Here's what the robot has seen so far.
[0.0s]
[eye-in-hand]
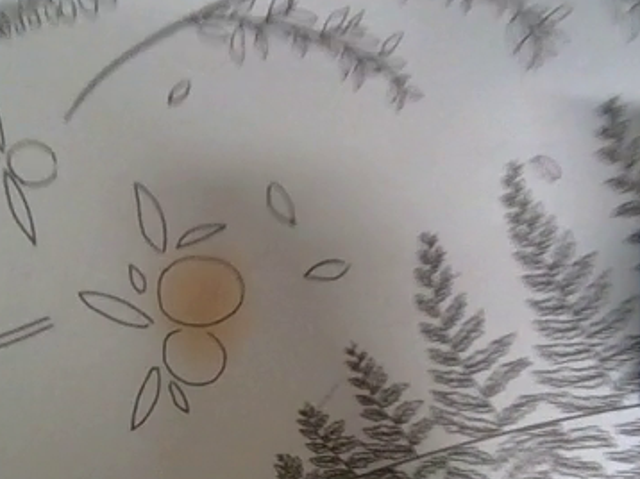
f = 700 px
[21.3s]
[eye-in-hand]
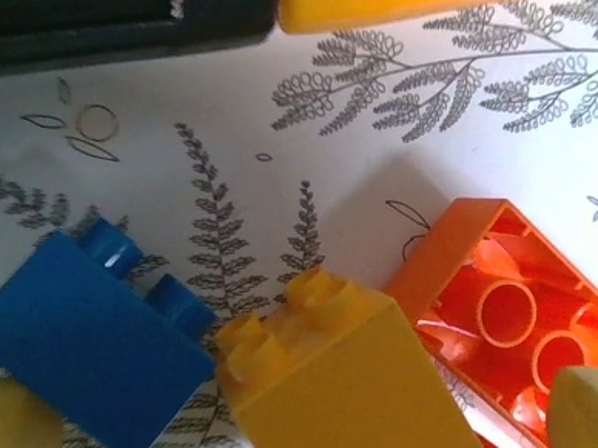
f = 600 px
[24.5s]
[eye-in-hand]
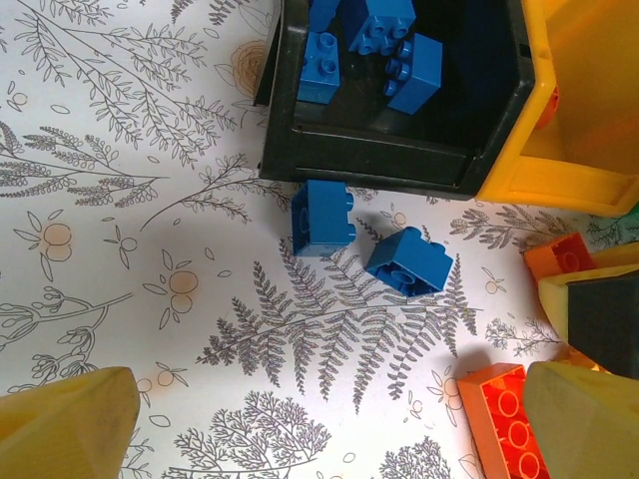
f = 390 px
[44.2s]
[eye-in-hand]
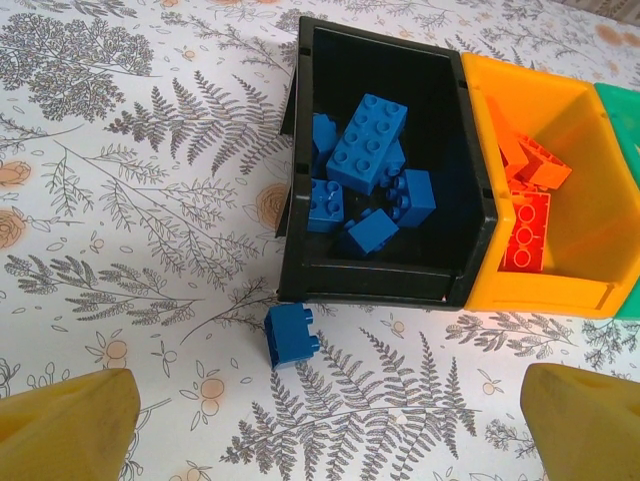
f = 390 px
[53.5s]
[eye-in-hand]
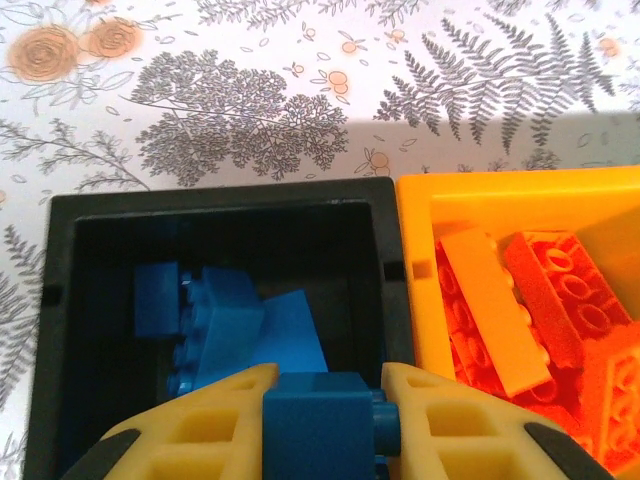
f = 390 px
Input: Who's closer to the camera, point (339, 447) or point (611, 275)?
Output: It's point (339, 447).
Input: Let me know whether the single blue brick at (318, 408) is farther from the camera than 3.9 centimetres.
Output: Yes
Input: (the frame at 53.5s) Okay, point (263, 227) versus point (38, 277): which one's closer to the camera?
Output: Point (263, 227) is closer to the camera.
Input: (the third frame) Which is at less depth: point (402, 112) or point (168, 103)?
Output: Closer: point (168, 103)
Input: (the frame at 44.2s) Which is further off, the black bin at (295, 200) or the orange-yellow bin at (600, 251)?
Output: The orange-yellow bin is the more distant one.
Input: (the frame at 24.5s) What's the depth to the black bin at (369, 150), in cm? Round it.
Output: About 19 centimetres from the camera.
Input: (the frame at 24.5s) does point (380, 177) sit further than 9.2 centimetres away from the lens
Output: Yes
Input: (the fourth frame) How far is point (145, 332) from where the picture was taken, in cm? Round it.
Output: It's about 23 centimetres away.
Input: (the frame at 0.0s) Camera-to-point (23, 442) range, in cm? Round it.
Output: 11 centimetres, roughly.
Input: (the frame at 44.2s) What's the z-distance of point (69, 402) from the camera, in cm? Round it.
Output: 7 centimetres from the camera.
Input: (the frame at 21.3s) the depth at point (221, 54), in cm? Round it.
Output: 12 centimetres.
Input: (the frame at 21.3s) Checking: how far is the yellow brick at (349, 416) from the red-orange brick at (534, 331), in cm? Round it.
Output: Somewhere around 5 centimetres.
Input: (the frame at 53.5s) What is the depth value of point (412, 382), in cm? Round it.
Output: Close to 8 centimetres.
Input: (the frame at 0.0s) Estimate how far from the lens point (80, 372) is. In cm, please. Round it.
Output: Roughly 11 centimetres from the viewpoint.
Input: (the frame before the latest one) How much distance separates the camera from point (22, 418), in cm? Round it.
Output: It's about 7 centimetres away.
